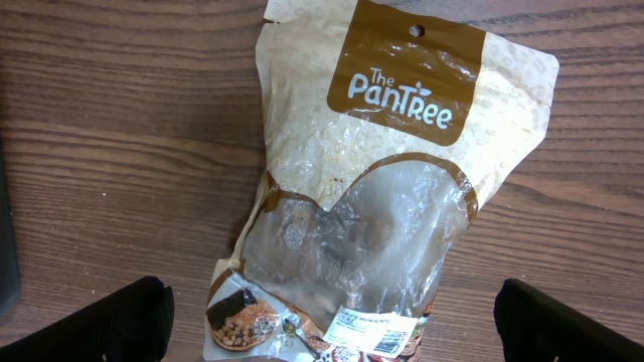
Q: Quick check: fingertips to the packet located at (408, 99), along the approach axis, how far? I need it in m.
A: ~0.092 meters
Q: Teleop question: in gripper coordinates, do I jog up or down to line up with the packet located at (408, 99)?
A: up
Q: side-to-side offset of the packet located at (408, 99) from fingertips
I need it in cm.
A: right: 4.2 centimeters
